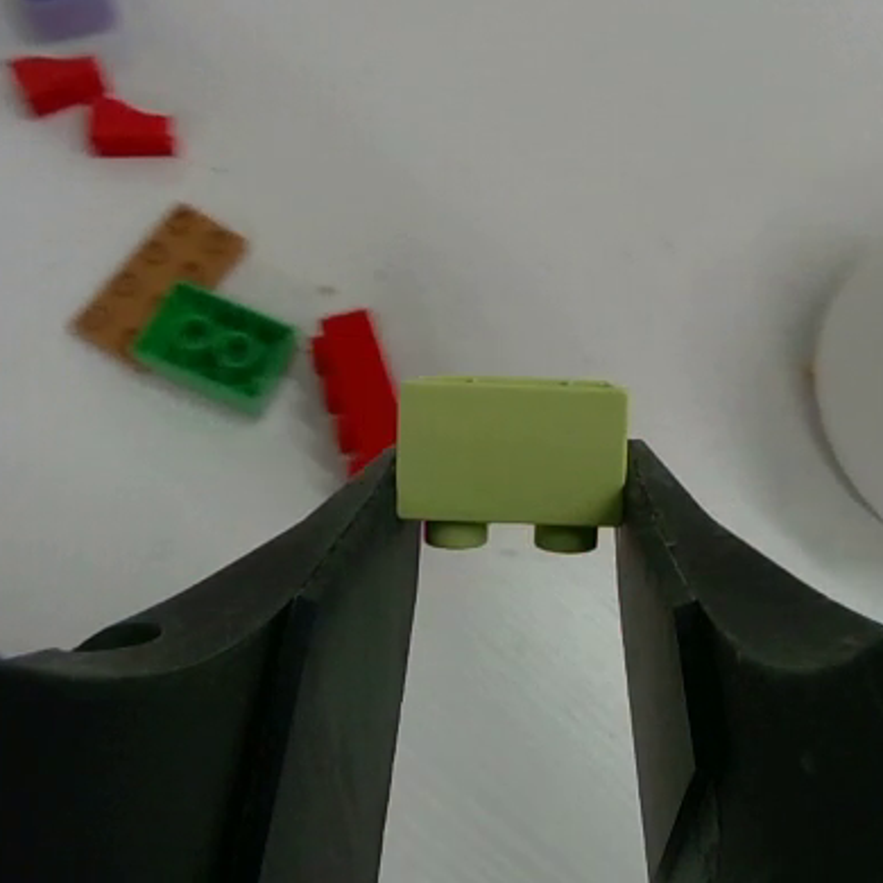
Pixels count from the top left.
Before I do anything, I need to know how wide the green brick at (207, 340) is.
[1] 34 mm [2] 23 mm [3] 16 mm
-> [1] 34 mm
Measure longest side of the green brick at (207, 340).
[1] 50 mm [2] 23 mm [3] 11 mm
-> [1] 50 mm
